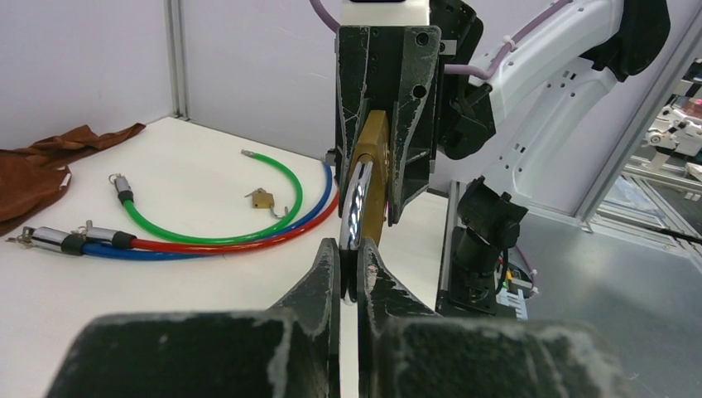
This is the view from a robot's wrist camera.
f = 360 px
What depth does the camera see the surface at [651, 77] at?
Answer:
Approximately 645 millimetres
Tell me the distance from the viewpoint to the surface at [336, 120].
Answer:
Approximately 228 millimetres
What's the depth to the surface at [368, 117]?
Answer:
Approximately 202 millimetres
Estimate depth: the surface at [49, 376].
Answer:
Approximately 339 millimetres
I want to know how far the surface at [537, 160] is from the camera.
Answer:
Approximately 468 millimetres
